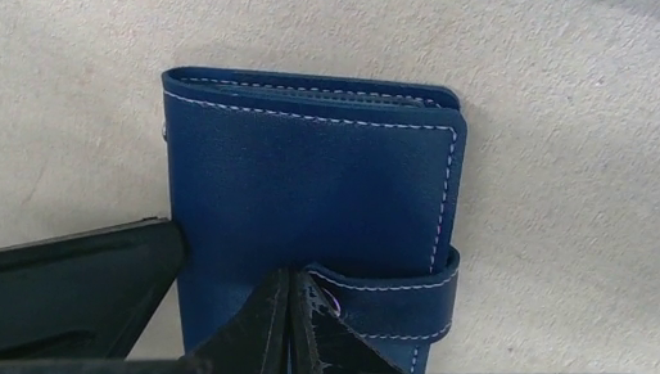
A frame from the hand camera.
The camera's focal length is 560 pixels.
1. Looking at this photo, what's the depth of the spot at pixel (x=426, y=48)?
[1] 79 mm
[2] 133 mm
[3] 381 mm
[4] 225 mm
2
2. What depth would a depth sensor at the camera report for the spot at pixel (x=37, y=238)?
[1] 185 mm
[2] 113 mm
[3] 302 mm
1
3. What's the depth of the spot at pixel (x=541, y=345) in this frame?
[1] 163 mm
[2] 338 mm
1
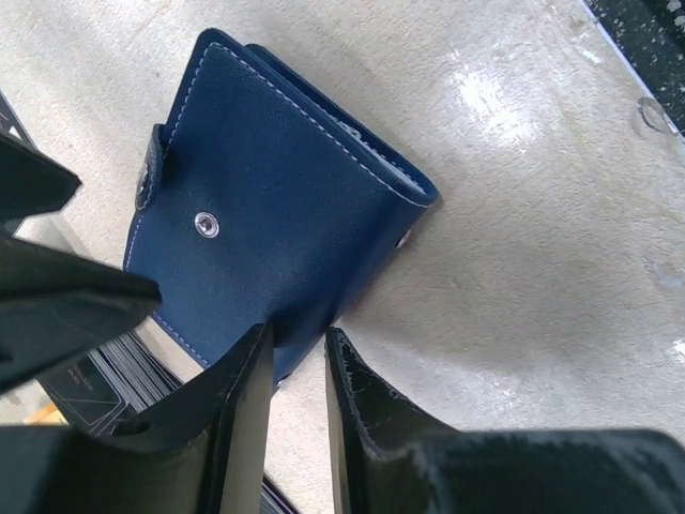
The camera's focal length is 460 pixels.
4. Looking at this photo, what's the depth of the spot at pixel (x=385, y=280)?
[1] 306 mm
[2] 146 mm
2
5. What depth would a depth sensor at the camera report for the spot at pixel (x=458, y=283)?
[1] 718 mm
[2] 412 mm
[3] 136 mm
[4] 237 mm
3
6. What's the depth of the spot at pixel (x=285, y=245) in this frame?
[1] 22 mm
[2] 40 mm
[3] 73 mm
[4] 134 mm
4
